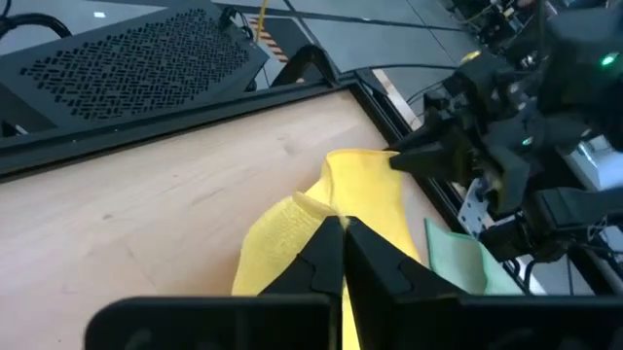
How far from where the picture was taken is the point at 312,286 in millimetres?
61

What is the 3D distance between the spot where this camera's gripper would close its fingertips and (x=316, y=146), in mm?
306

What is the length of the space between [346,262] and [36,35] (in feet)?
4.345

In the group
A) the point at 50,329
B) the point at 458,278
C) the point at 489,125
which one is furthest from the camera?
the point at 458,278

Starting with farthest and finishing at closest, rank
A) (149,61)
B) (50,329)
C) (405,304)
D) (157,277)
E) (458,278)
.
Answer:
1. (149,61)
2. (458,278)
3. (157,277)
4. (50,329)
5. (405,304)

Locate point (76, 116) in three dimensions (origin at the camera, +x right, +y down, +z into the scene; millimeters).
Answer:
(-394, -103, 517)

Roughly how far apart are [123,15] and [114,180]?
1575mm

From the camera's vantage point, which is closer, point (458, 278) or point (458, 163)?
point (458, 163)

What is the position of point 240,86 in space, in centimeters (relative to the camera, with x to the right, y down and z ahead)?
(-18.9, -23.8, 81.3)

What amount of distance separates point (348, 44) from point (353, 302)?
9.105 feet

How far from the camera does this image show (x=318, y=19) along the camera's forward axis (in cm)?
250.4

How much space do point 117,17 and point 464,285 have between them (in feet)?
5.560

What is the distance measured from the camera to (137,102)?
0.599m

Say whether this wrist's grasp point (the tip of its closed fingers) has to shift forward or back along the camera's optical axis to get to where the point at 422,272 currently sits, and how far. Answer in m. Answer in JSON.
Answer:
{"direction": "back", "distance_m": 0.043}

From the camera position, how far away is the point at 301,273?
6.6 cm

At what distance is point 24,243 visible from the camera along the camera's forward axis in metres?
0.187

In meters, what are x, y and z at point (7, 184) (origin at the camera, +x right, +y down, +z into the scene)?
(-0.192, 0.004, 0.196)

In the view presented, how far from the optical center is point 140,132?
255 mm

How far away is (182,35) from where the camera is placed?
0.756m

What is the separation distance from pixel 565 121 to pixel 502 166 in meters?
0.113

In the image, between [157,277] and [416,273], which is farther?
[157,277]

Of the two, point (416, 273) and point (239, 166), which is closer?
point (416, 273)

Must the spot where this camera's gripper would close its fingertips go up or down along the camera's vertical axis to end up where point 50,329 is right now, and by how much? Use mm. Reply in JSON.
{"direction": "down", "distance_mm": 66}

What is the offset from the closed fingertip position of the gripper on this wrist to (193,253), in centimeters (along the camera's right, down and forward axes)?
(-10.5, 4.0, 13.6)

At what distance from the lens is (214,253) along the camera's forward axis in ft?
0.842

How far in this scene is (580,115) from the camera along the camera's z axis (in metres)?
0.302

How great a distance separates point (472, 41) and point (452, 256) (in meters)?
5.050
